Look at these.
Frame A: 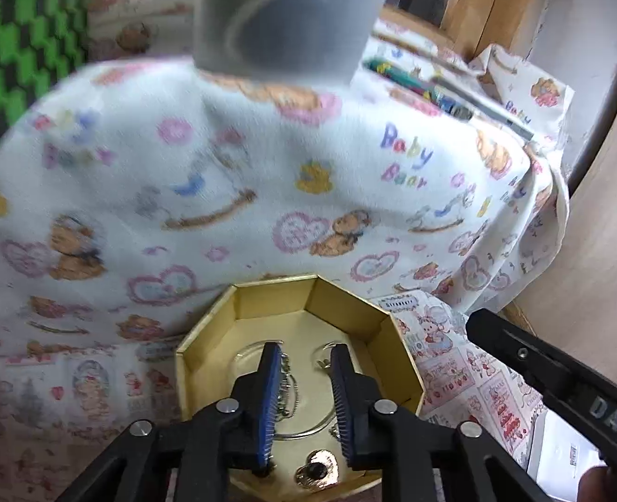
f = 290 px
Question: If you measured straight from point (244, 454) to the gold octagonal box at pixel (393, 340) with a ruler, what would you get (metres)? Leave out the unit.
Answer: 0.118

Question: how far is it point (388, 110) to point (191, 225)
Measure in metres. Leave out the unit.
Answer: 0.094

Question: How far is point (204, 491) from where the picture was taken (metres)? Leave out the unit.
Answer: 0.041

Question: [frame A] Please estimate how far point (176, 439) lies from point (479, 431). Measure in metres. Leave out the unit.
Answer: 0.085

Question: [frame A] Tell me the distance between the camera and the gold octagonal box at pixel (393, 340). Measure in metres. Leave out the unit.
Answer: 0.156

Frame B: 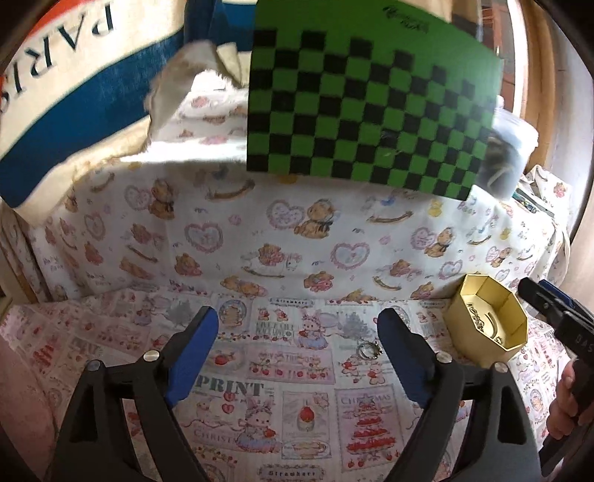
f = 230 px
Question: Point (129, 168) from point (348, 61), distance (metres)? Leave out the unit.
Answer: 0.184

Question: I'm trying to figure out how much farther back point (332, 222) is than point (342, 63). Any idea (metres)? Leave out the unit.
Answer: 0.090

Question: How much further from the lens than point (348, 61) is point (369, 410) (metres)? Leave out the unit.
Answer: 0.051

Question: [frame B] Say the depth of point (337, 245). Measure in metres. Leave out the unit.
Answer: 0.198

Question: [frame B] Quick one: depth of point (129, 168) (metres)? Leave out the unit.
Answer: 0.148

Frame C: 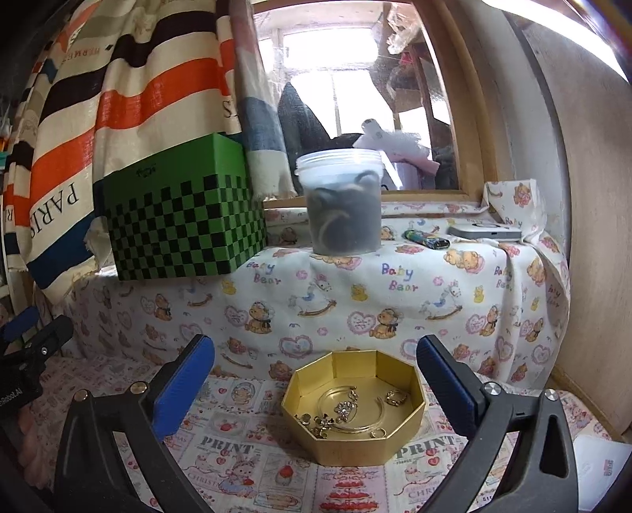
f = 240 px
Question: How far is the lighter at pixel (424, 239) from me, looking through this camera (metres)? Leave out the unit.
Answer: 0.248

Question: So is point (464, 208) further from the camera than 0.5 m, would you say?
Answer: No.

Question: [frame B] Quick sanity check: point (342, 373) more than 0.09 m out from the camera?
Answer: Yes.

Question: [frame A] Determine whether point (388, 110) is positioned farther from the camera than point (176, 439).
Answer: Yes.

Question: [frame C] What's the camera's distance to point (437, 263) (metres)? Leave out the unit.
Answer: 0.213

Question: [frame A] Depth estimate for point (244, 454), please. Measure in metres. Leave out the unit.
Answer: 0.058

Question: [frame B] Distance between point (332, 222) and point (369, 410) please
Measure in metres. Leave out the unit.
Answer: 0.161

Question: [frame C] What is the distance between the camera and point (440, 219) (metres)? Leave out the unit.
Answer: 0.310

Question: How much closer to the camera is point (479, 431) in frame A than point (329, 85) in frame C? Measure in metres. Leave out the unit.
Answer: 0.401

